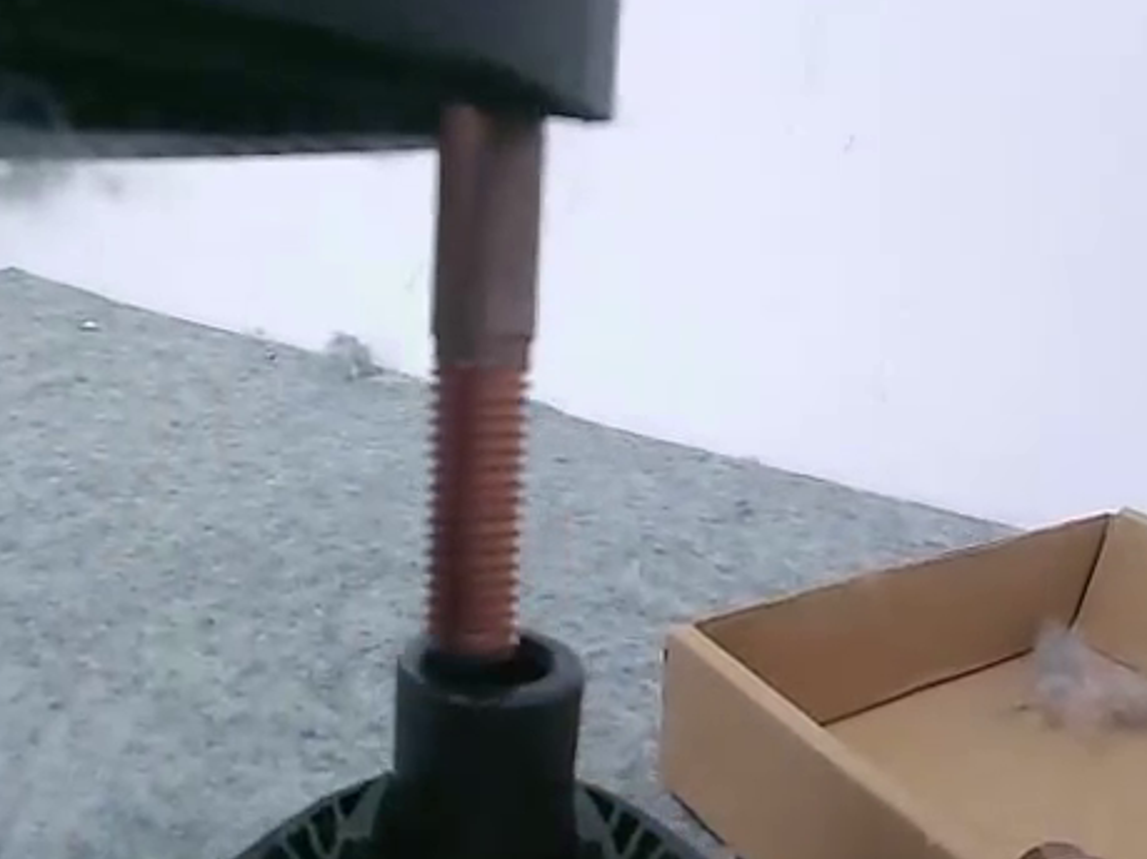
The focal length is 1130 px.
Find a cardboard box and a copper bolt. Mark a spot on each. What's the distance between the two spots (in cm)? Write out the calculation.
Cardboard box: pixel (828, 775), depth ≈ 22.1 cm
Copper bolt: pixel (488, 188), depth ≈ 10.7 cm
Offset across the image ≈ 10.0 cm
Depth offset = 22.1 - 10.7 = 11.4 cm
Distance = √(offset across the image² + depth offset²) = √(10.0² + 11.4²) = 15.2 cm
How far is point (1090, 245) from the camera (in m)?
0.400
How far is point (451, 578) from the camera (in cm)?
11.3
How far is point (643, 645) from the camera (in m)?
0.358
